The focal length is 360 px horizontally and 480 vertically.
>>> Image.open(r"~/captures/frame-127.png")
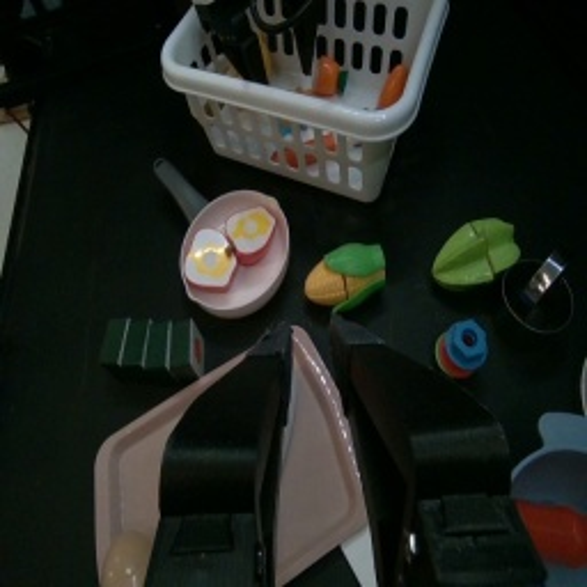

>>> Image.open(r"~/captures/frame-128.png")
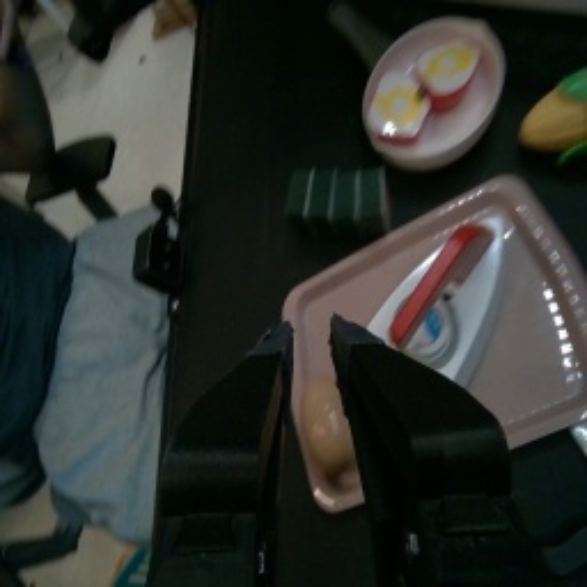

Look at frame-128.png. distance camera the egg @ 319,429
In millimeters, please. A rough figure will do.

261

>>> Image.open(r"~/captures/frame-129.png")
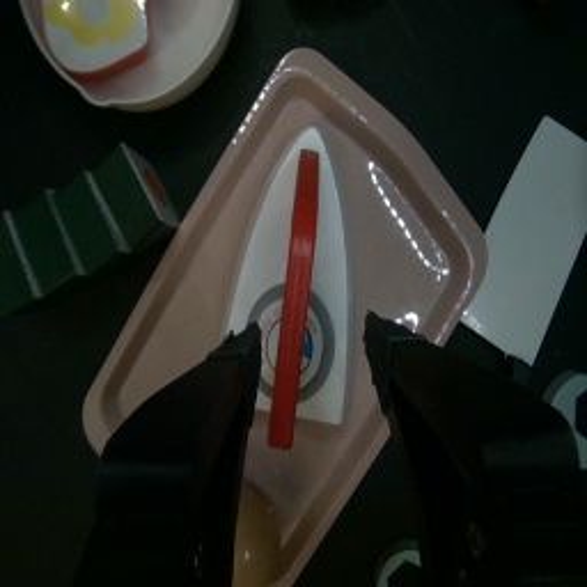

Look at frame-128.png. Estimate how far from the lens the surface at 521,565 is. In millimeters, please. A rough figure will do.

63

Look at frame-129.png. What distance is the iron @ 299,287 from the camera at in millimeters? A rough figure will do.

144

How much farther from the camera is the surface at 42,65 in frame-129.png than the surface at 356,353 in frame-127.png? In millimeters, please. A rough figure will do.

111

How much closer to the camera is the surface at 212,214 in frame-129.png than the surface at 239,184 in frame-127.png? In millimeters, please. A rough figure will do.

243

